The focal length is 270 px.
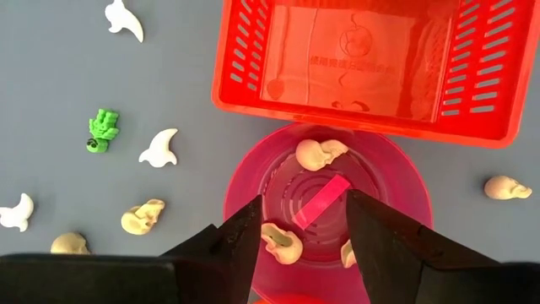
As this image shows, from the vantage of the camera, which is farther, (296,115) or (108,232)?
(108,232)

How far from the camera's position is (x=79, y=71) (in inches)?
8.62

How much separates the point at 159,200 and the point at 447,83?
22.4cm

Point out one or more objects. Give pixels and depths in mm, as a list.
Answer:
- pink bar (325,201): 197 mm
- pink bowl (405,182): 161 mm

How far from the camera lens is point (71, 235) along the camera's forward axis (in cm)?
21.9

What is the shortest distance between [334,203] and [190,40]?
0.162 metres

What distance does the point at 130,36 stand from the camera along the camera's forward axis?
211 mm

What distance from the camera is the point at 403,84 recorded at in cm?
18.6

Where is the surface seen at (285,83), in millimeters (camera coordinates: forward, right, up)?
(196, 9, 51)

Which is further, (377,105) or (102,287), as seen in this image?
(377,105)

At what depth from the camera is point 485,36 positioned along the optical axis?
15.4 centimetres

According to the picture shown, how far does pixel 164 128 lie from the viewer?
213 mm

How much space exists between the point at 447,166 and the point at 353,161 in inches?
2.51

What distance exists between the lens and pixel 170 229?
0.713 feet

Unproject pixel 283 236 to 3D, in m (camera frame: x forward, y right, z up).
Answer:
(0.191, 0.008, -0.057)

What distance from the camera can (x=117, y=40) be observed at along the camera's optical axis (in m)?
0.213

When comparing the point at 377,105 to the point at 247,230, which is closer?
the point at 247,230

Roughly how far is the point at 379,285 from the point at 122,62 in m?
0.230
